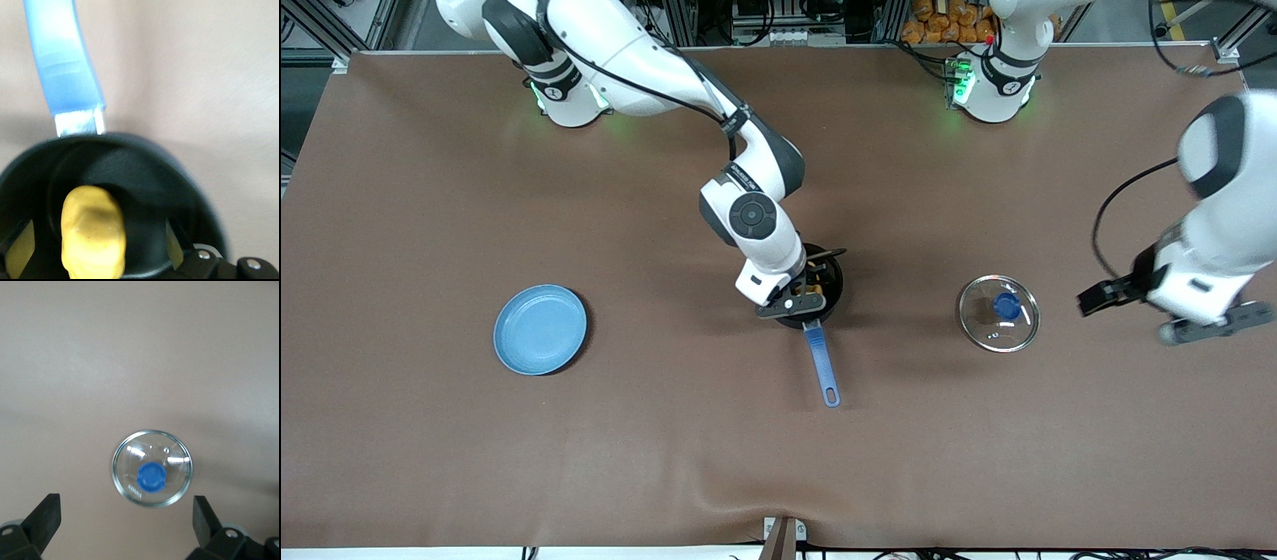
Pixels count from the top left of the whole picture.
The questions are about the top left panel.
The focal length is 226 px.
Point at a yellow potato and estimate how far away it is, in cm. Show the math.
Position in the image: (94, 232)
Endpoints: (61, 232), (124, 232)
Apparent span = 124 - 61 = 63 px
Physical span ≈ 5.2 cm
Depth = focal length · physical span / apparent span = 226 · 5.2 / 63 = 18.7 cm
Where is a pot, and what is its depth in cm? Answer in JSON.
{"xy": [160, 174], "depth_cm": 21.2}
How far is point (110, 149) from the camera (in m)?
0.220
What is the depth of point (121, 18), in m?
0.206
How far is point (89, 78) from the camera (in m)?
0.136
